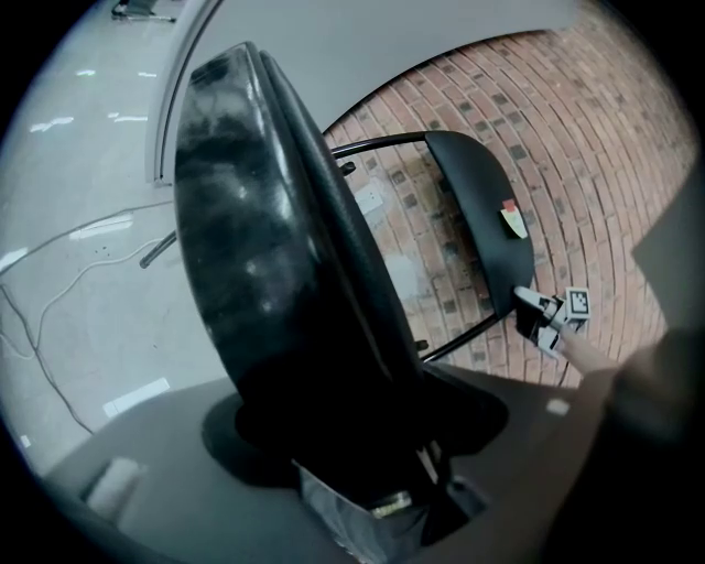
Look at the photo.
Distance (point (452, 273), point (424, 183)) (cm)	28.0
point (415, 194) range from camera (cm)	45.0
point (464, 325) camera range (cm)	46.0
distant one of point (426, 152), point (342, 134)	point (342, 134)
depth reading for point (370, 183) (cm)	51.2
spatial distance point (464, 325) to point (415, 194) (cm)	43.2
